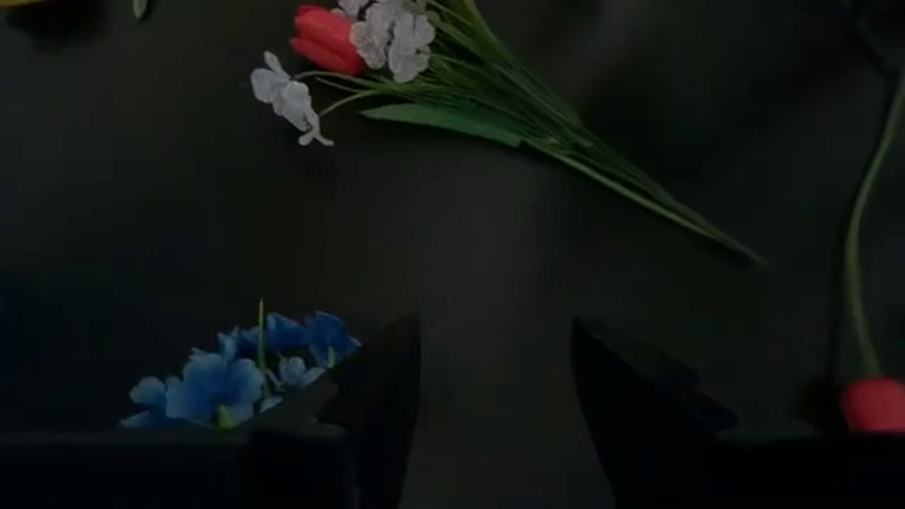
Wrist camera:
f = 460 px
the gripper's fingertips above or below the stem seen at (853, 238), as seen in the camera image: below
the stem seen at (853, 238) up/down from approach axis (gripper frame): down: 0.045 metres
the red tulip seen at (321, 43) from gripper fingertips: 0.233 metres
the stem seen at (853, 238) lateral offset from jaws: right: 0.285 metres
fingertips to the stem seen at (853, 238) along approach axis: 0.226 metres
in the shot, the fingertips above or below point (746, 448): above
